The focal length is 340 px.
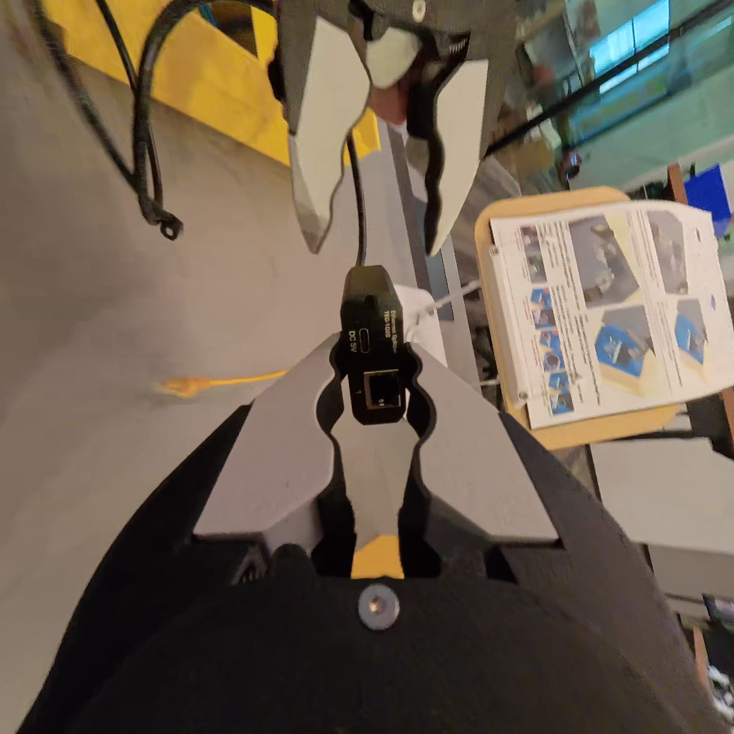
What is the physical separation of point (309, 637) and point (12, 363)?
295 mm

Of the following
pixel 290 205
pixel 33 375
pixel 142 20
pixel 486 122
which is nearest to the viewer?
pixel 486 122

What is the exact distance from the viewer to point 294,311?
1.347ft

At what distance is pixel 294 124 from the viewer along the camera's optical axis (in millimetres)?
150

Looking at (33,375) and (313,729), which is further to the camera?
(33,375)

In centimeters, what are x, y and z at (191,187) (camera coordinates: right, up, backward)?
(-17.4, 17.8, -34.8)

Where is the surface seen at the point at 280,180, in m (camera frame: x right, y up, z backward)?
(-0.108, 0.233, -0.435)

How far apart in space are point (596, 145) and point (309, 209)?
6.661m

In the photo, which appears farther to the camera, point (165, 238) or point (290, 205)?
point (290, 205)

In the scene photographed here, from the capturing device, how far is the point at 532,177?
465.9 centimetres

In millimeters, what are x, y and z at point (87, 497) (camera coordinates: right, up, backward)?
(-197, -93, -244)

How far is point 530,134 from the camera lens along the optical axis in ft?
11.236

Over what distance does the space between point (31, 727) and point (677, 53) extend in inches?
274.12

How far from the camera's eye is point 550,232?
460mm

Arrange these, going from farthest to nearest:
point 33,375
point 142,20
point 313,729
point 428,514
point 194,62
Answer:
point 194,62, point 142,20, point 33,375, point 428,514, point 313,729

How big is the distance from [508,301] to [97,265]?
1.415 feet

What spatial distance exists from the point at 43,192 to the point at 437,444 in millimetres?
348

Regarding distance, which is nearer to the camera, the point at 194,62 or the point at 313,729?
the point at 313,729

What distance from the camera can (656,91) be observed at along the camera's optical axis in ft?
14.503

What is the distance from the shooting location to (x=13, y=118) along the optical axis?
259mm

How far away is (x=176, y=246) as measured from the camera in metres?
0.325

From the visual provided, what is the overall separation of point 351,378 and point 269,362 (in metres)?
0.268

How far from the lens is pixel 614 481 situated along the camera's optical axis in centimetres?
397.6
